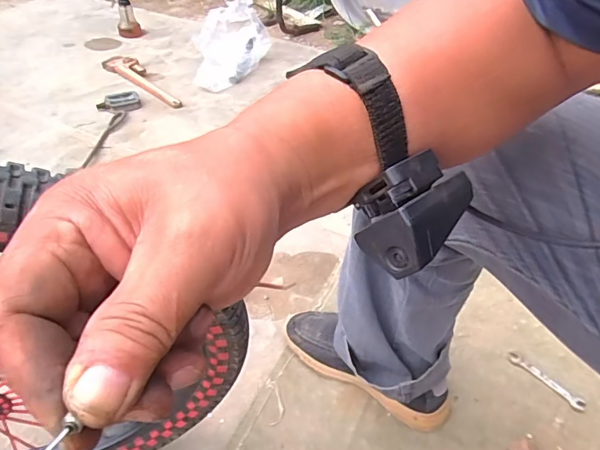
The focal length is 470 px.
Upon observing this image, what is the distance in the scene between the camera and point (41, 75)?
1.403 m

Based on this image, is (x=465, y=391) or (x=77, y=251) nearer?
(x=77, y=251)

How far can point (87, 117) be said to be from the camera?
1246 millimetres

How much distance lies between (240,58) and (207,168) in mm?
1437

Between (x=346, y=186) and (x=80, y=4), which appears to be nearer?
(x=346, y=186)

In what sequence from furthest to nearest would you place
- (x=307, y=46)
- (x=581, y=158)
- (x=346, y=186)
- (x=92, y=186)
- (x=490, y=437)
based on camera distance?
(x=307, y=46)
(x=490, y=437)
(x=581, y=158)
(x=346, y=186)
(x=92, y=186)

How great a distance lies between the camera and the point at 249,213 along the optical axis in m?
0.163

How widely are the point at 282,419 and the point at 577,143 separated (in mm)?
520

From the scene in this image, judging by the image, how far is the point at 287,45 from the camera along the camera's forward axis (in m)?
1.623

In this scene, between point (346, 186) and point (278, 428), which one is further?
point (278, 428)

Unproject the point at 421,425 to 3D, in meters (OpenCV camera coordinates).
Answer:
(0.168, 0.279, 0.650)

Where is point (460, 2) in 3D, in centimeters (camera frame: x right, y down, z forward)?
(8.4, -11.6, 24.4)

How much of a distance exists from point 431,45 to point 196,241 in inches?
6.33

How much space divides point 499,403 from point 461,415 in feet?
0.203

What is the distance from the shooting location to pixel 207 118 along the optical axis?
1.323m

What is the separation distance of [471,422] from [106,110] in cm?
114.9

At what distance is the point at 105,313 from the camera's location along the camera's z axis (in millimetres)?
140

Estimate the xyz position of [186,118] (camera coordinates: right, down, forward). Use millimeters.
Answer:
(-316, -294, 1292)

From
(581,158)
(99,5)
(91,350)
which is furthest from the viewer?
(99,5)

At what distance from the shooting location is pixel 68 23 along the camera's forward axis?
1.781m

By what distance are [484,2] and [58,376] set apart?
25.1 centimetres

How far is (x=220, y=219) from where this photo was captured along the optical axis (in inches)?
5.99

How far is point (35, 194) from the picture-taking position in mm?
286
